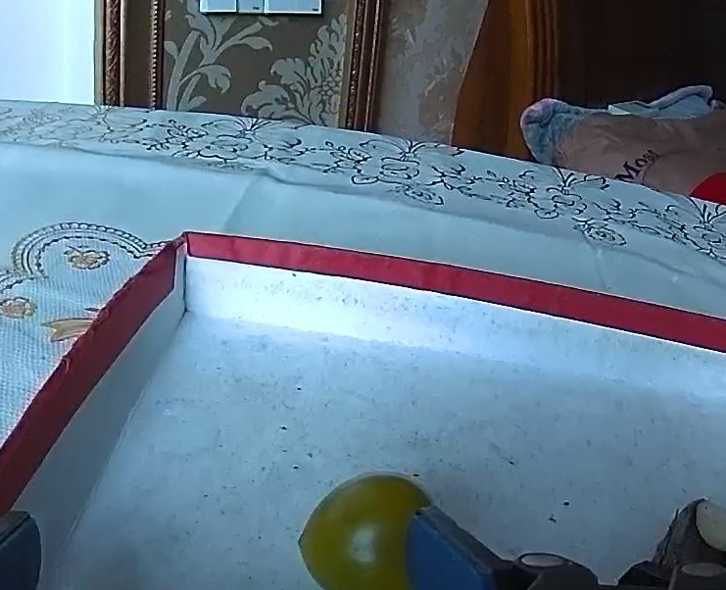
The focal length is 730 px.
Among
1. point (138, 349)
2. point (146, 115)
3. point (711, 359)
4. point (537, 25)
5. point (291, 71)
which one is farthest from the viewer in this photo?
point (537, 25)

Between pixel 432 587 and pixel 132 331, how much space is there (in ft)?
0.486

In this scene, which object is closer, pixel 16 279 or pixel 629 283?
pixel 16 279

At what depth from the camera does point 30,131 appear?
1.617 ft

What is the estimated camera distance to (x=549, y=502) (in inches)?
8.90

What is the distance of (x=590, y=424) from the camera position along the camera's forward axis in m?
0.263

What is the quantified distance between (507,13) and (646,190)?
65.6 cm

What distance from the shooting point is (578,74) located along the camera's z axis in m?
1.205

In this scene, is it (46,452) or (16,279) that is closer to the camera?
(46,452)

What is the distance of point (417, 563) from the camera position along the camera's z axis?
0.451 ft

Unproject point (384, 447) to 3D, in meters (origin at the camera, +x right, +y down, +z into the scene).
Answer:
(0.008, 0.050, 0.238)

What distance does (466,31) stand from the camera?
119.6cm

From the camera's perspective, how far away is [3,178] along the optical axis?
40.0cm

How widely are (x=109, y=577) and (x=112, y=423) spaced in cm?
5.7

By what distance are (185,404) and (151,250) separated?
0.129 meters

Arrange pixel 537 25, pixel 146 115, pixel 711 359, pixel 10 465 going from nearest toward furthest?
1. pixel 10 465
2. pixel 711 359
3. pixel 146 115
4. pixel 537 25

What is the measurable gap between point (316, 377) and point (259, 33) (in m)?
0.738

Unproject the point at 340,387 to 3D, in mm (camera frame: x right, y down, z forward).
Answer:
(-8, 33, 262)

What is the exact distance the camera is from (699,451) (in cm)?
25.8

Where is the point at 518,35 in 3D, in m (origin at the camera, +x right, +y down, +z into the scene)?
(0.262, -0.414, 1.117)

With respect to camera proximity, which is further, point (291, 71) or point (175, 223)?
point (291, 71)

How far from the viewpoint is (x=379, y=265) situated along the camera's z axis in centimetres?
28.3

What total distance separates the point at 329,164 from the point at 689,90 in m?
1.288
